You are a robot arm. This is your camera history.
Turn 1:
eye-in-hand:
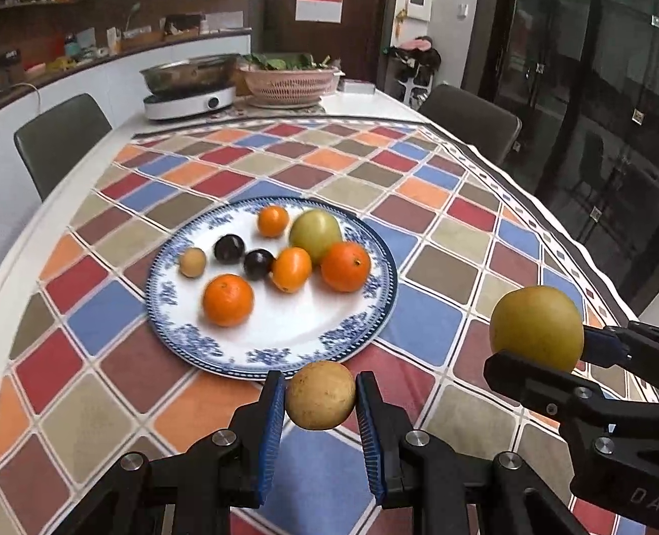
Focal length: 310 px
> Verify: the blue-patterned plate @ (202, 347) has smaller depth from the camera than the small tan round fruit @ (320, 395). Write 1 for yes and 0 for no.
0
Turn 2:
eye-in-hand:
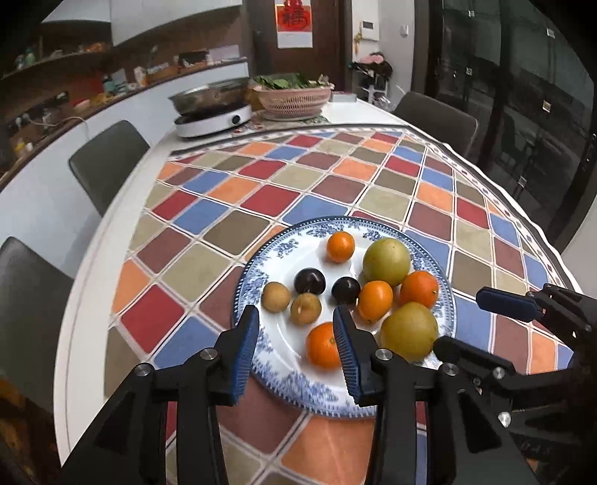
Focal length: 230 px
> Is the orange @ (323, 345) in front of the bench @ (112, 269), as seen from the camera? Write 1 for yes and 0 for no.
1
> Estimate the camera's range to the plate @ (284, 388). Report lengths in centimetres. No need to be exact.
15 centimetres
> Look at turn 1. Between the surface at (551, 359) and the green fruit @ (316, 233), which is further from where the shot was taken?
the green fruit @ (316, 233)
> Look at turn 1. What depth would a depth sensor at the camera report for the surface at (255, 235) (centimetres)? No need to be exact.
30 centimetres
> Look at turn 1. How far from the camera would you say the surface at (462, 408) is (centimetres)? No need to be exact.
19 centimetres
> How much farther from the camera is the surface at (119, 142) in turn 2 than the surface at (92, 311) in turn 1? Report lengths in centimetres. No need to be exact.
34 centimetres
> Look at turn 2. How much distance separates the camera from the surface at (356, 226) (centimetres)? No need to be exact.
27 centimetres
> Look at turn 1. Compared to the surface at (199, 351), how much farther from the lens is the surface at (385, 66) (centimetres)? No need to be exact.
174 centimetres
